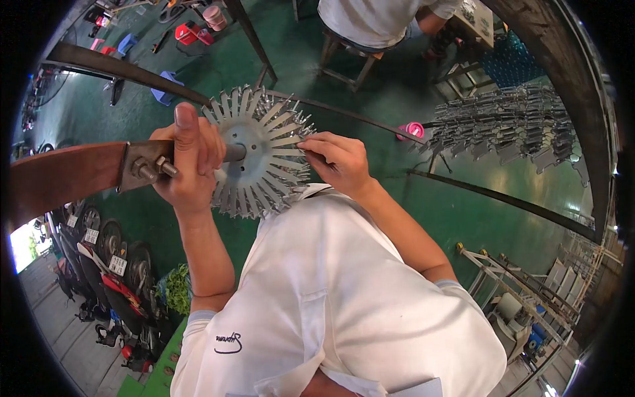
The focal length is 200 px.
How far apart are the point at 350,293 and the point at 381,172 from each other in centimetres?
154.0

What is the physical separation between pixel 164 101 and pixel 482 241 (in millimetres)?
3561

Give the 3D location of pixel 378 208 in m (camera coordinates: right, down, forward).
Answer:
(0.102, 0.021, 0.350)

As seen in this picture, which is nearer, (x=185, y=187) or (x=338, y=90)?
(x=185, y=187)

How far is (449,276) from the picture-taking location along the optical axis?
0.307m

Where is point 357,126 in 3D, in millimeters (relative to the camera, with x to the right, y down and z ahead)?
(301, -576, 1578)

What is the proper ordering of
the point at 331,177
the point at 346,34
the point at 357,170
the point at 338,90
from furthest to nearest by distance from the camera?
the point at 338,90, the point at 346,34, the point at 331,177, the point at 357,170

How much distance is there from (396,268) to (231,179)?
0.884ft

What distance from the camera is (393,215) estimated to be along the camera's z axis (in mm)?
357

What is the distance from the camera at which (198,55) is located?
1179 millimetres

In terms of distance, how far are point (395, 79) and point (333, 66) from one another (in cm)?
58.2

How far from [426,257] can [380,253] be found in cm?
16.8

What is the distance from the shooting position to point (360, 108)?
4.853 feet

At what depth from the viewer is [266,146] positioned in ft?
0.964

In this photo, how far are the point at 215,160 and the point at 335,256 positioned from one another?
0.169 meters

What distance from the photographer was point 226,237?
4.666ft

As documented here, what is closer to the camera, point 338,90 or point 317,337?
point 317,337

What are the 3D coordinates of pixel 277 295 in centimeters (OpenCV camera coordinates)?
(-4.7, 10.9, 20.2)

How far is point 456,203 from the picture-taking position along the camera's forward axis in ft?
5.160

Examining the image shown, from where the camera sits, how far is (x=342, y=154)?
27.4cm

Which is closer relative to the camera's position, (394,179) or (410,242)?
(410,242)

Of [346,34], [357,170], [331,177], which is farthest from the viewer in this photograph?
[346,34]

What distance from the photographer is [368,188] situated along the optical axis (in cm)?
34.5
